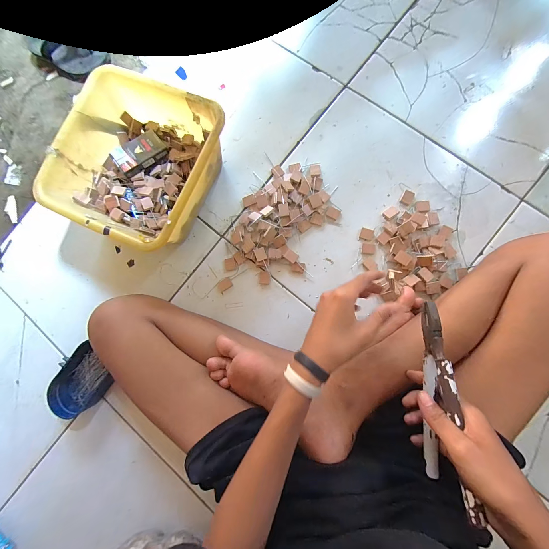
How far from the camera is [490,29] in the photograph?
49.8 cm

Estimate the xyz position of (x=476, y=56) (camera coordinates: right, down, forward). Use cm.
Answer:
(39.4, -42.5, 49.6)

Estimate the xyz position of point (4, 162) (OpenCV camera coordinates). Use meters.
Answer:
(-0.776, -0.324, 0.732)

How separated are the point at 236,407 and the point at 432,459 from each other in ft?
0.89

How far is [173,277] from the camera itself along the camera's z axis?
0.51 meters

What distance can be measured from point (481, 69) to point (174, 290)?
73.7 centimetres

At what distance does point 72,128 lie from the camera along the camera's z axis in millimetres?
441

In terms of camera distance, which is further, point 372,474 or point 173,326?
point 173,326

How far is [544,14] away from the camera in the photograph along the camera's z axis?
1.603 feet

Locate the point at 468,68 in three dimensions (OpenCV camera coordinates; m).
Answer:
(0.378, -0.402, 0.496)

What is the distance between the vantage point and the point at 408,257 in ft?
1.49

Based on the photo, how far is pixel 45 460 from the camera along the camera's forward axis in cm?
51.3

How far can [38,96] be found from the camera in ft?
2.36

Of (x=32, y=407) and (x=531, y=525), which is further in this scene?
(x=32, y=407)

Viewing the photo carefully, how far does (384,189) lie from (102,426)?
718 millimetres

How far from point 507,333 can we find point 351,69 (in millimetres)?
554

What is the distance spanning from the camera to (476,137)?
1.573 feet

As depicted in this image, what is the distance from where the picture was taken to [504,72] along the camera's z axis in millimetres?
488

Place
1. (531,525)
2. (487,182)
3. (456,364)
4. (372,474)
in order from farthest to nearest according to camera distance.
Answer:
(487,182) > (456,364) > (372,474) > (531,525)

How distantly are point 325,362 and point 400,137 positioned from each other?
1.507 feet

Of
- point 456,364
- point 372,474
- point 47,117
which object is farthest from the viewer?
point 47,117

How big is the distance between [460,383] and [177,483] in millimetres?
509

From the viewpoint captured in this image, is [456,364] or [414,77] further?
[414,77]
